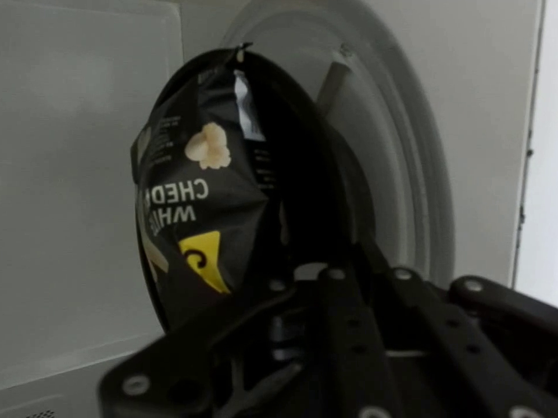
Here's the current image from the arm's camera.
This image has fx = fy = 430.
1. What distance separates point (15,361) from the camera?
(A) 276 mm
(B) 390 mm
(B)
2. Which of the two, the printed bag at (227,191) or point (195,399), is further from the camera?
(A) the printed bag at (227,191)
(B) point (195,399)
(A)
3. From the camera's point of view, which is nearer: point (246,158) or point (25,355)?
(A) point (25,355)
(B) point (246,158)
(B)
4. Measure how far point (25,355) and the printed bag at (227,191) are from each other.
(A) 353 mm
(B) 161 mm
(A)
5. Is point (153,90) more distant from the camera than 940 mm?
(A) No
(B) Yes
(A)
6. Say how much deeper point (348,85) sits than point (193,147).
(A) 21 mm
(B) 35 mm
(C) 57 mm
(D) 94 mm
(C)
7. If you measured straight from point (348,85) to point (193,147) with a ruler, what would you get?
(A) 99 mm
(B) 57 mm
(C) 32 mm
(A)
